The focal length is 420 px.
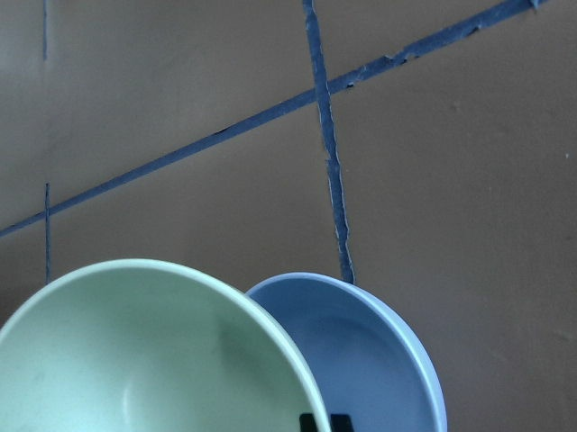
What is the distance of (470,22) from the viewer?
0.229 meters

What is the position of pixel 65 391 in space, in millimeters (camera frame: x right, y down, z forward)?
(-102, 81, 190)

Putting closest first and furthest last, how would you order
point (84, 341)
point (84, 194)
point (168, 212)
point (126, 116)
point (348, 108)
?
point (84, 341) < point (348, 108) < point (168, 212) < point (126, 116) < point (84, 194)

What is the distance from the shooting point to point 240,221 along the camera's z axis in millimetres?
321

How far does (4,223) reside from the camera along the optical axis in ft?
1.954

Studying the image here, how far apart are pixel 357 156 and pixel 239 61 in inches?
5.44

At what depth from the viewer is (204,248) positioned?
343mm

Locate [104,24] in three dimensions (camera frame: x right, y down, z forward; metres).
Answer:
(-0.208, -0.213, 0.466)

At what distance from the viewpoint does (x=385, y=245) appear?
250 mm

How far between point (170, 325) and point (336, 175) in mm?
141

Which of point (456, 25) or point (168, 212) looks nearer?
point (456, 25)

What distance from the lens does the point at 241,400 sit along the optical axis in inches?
7.49

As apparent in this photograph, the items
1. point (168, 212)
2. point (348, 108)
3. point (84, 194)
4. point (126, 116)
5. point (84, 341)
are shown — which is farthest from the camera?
point (84, 194)

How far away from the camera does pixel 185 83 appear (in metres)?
0.373

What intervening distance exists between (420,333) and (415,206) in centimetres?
7.2

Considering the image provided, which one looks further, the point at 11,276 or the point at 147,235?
the point at 11,276

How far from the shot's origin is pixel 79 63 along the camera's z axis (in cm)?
49.3

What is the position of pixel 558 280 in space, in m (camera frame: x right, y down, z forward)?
(0.127, 0.031, 0.197)

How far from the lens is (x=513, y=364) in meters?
0.206

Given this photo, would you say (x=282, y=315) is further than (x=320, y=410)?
Yes

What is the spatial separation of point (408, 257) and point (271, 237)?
10.2 cm

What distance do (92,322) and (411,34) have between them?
0.766ft

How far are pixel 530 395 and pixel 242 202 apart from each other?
21.8 cm
